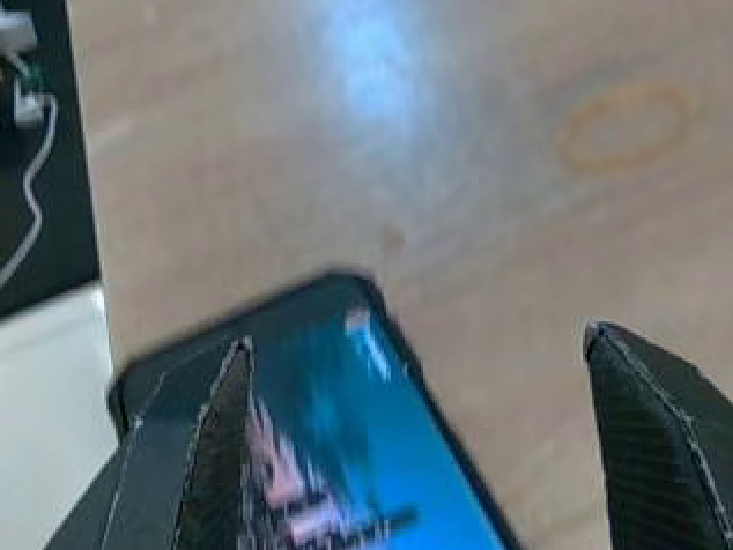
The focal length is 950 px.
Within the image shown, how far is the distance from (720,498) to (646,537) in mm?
13

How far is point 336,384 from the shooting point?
0.743 ft

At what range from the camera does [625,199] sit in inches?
10.56

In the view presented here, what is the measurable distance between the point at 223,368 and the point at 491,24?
0.295 metres

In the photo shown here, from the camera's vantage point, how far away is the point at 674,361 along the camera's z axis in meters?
0.095

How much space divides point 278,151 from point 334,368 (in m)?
0.126

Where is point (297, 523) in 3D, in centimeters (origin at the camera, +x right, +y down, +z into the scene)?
(-1.5, 5.2, 19.9)

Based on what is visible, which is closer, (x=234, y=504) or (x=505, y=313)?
(x=234, y=504)

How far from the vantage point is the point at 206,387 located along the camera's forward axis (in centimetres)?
9.1

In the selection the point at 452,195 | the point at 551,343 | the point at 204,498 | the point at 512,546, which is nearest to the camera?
the point at 204,498

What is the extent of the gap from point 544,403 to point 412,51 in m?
0.185

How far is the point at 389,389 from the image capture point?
223 mm

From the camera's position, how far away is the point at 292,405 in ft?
0.737

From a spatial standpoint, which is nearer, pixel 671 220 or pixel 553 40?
pixel 671 220

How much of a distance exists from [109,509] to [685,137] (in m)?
0.242

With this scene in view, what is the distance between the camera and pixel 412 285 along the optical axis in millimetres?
263

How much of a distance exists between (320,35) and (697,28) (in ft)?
0.494

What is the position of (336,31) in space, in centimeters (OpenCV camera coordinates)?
(-1.3, -10.2, 39.3)

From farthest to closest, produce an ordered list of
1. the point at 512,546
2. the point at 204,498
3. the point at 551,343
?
the point at 551,343
the point at 512,546
the point at 204,498

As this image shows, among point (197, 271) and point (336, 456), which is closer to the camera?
point (336, 456)

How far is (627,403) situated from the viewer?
0.092m

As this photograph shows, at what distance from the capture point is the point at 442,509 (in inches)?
7.72

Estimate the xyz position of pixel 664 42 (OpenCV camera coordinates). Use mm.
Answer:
(101, -79, 322)
